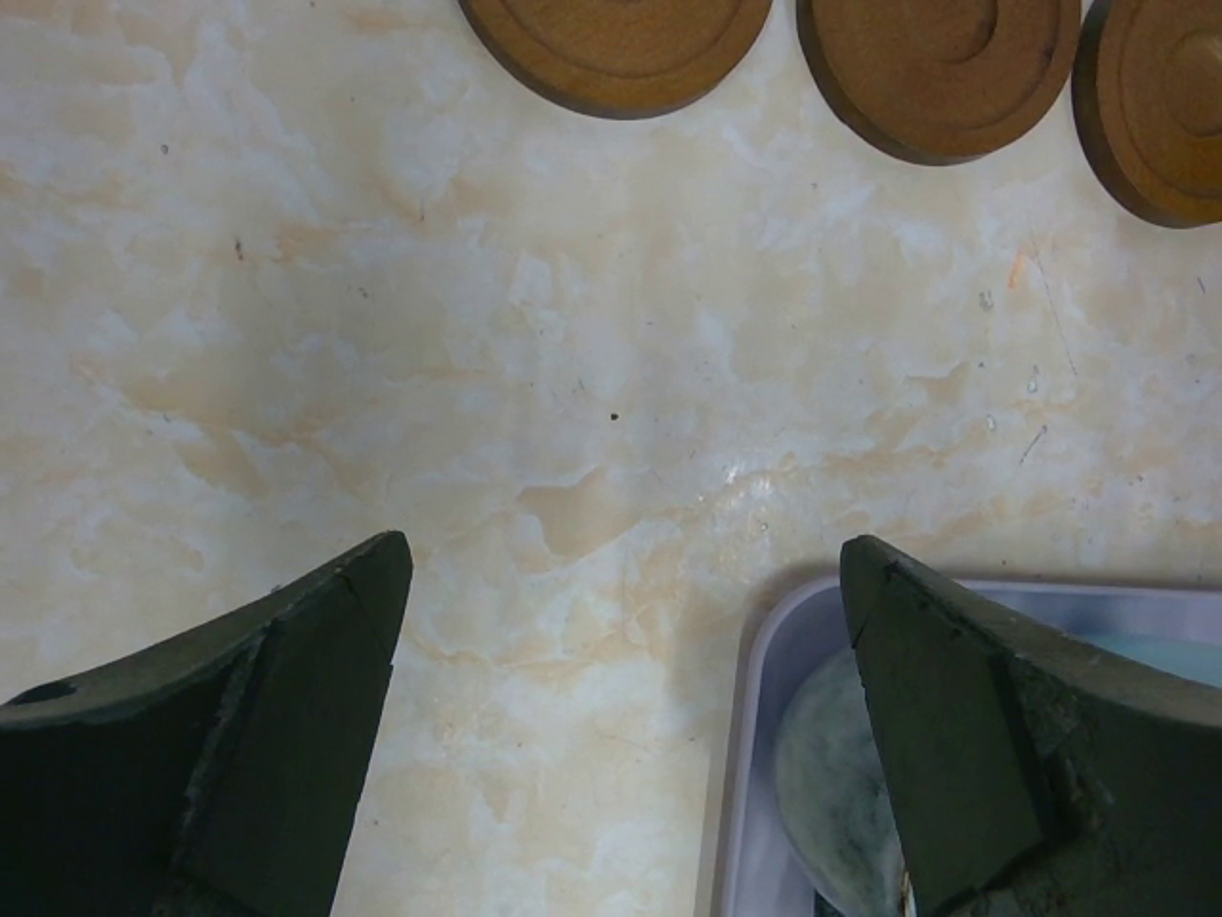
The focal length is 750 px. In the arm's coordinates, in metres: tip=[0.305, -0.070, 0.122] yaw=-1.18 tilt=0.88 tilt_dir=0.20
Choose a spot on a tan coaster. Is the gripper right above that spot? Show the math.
Tan coaster: at (1148, 75)
Where the gripper would land: (561, 513)
Error right in the image: about 0.225 m
Error up in the image: about 0.164 m
Image right, in the arm's axes = (cos(yaw), sin(yaw)) = (cos(-1.18), sin(-1.18)) = (0.381, -0.925)
Image up, in the arm's axes = (-sin(yaw), cos(yaw)) = (0.925, 0.381)
Move = error right * image right + error up * image up = 0.225 * (0.381, -0.925) + 0.164 * (0.925, 0.381) = (0.237, -0.146) m
New position = tip + move = (0.305, -0.070) + (0.237, -0.146) = (0.542, -0.216) m
Distance to move = sqrt(0.237^2 + (-0.146)^2) = 0.278 m
Lined up (within 0.02 m)? 0.278 >= 0.02, so no
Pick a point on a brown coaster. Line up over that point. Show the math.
Brown coaster: at (940, 81)
Where the gripper would land: (561, 513)
Error right in the image: about 0.135 m
Error up in the image: about 0.153 m
Image right, in the arm's axes = (cos(yaw), sin(yaw)) = (cos(-1.18), sin(-1.18)) = (0.381, -0.925)
Image up, in the arm's axes = (-sin(yaw), cos(yaw)) = (0.925, 0.381)
Move = error right * image right + error up * image up = 0.135 * (0.381, -0.925) + 0.153 * (0.925, 0.381) = (0.193, -0.067) m
New position = tip + move = (0.305, -0.070) + (0.193, -0.067) = (0.498, -0.137) m
Distance to move = sqrt(0.193^2 + (-0.067)^2) = 0.204 m
Already lined up (within 0.02 m)? 0.204 >= 0.02, so no
